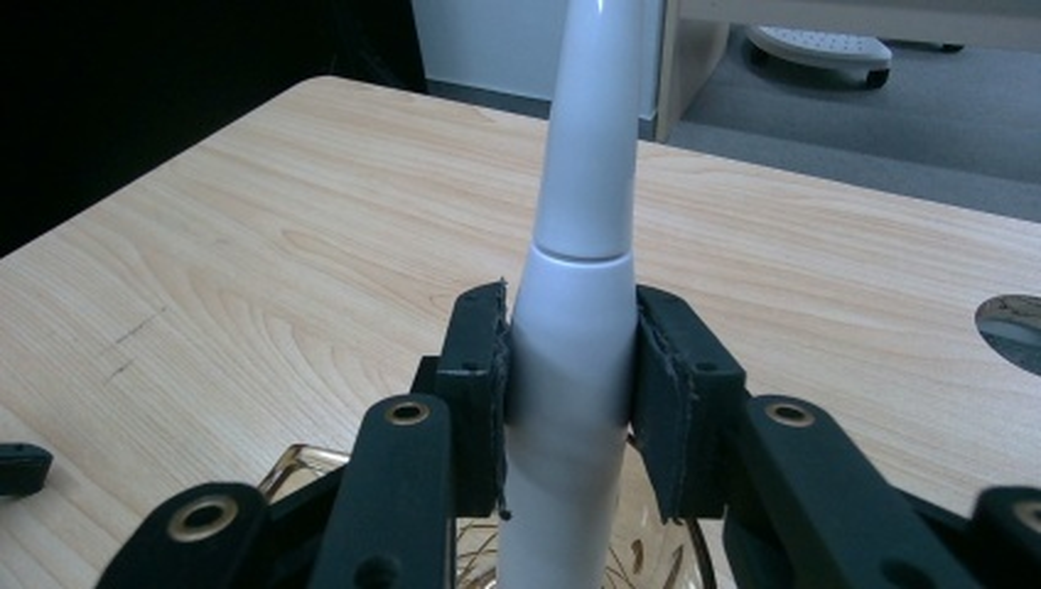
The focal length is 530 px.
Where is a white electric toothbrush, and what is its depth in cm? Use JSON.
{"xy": [575, 295], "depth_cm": 8.5}
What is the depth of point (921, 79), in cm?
145.6
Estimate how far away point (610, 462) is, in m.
0.097
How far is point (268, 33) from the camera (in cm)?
124.2
